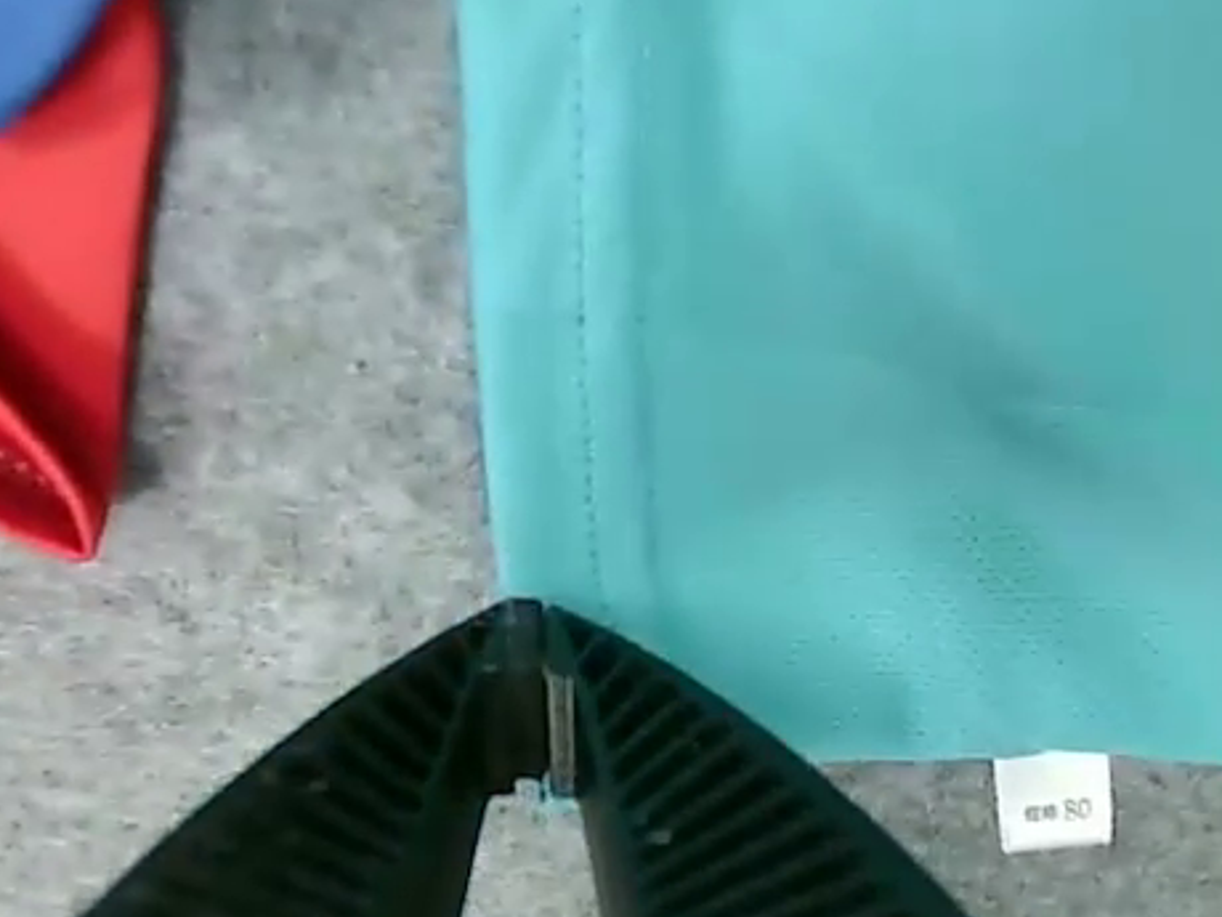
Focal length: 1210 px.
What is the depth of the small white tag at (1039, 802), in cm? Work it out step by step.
True size ≈ 1.6 cm
Edges: (998, 806), (1111, 796)
Size in pixels = √((1111 - 998)² + (806 - 796)²) = 113 px
Depth = focal length × true size / size in pixels = 1210 × 1.6 / 113 = 17.1 cm
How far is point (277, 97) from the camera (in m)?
0.132
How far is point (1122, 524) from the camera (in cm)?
14.4
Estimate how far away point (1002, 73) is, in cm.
13.0
